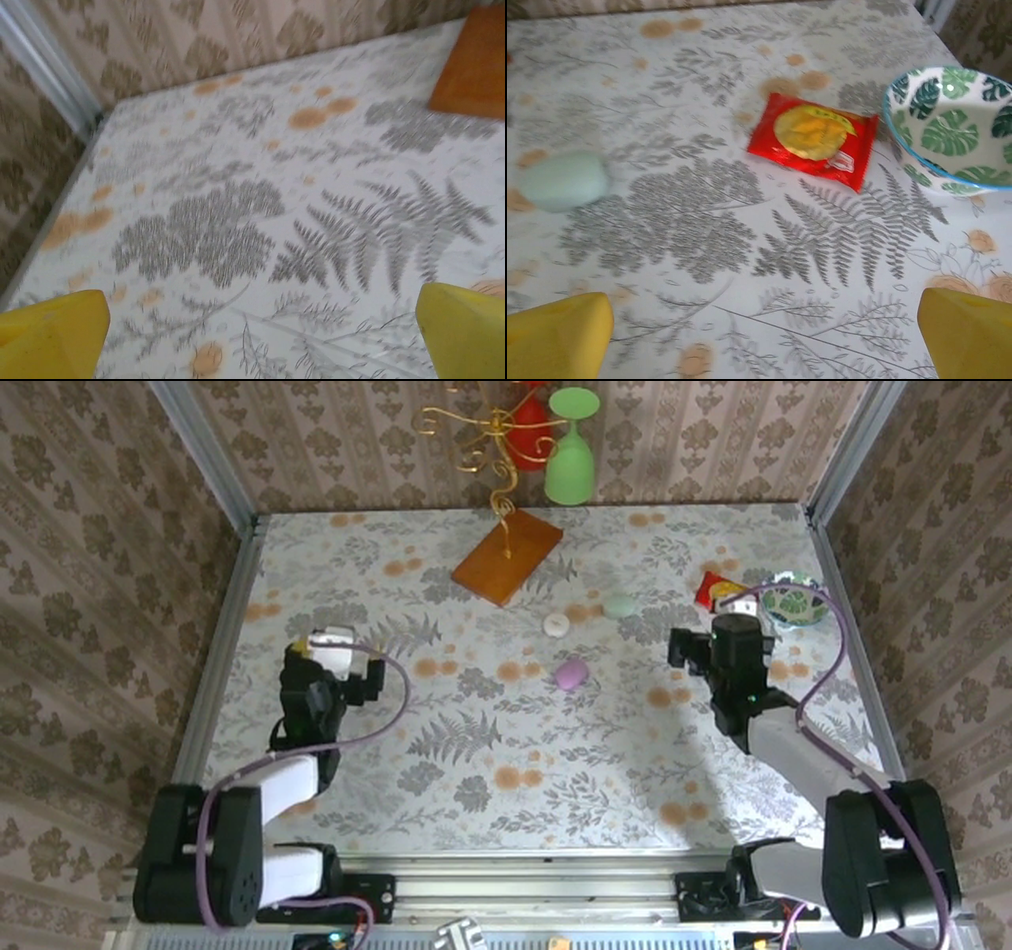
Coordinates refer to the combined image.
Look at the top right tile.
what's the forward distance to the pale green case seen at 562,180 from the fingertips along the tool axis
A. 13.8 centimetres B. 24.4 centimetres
A.
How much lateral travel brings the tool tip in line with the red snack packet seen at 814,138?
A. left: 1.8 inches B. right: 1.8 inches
B.
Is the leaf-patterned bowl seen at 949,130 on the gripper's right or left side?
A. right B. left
A.
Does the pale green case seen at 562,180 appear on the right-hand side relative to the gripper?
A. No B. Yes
A.
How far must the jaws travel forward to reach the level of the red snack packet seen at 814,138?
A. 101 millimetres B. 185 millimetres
B.
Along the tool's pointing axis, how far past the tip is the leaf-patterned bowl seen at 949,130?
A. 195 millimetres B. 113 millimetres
A.
